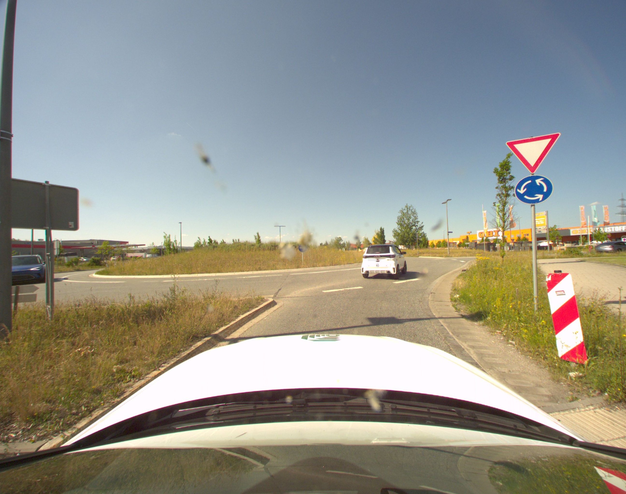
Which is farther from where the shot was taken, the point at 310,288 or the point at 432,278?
the point at 432,278

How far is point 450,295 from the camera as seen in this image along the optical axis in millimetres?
6491

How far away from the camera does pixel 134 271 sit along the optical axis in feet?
50.8

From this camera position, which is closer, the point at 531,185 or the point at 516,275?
the point at 531,185

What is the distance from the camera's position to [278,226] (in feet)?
170

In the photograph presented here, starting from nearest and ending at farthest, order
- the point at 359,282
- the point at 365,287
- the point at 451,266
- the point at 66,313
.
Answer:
1. the point at 66,313
2. the point at 365,287
3. the point at 359,282
4. the point at 451,266

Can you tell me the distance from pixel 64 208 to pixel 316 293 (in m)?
6.15

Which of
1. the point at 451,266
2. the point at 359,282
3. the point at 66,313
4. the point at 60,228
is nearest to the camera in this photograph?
the point at 66,313

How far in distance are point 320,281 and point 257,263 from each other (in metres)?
6.27

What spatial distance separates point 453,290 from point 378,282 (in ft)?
8.54

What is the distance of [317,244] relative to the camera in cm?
2579

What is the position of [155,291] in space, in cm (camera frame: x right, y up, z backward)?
(-600, -167, -868)

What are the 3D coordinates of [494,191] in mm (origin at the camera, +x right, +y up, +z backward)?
(3854, 1167, -5102)

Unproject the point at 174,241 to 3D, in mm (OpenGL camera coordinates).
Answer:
(-37958, 1128, -62278)

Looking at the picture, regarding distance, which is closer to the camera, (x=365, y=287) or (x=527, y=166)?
(x=527, y=166)

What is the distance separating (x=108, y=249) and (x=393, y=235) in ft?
194

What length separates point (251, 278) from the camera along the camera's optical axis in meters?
11.2

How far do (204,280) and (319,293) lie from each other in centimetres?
673

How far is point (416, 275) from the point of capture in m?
10.3

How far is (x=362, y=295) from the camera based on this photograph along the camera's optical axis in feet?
22.0

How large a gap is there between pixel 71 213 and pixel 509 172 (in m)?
9.21

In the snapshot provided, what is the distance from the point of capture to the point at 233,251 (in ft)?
63.6

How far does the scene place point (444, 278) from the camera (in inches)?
371
